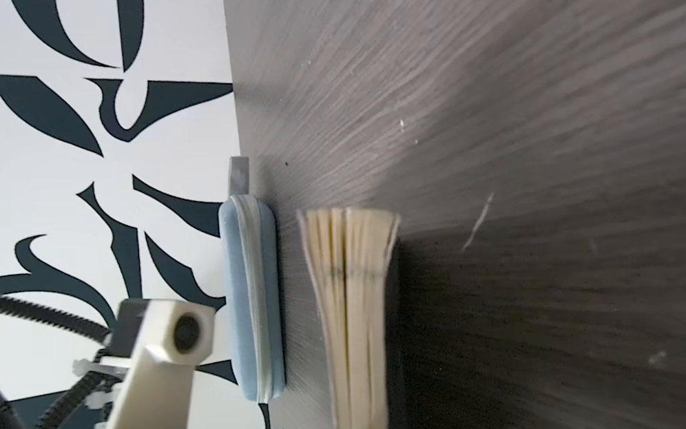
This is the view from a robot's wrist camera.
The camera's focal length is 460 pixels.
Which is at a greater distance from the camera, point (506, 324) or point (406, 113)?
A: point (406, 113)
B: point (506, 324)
A
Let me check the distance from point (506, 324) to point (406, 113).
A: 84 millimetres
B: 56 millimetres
A
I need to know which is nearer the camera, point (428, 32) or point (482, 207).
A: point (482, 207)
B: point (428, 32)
A
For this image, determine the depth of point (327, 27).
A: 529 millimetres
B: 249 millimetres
B
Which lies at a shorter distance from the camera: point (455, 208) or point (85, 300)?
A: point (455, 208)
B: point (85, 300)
A
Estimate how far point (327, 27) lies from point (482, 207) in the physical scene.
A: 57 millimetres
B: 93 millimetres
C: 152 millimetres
C
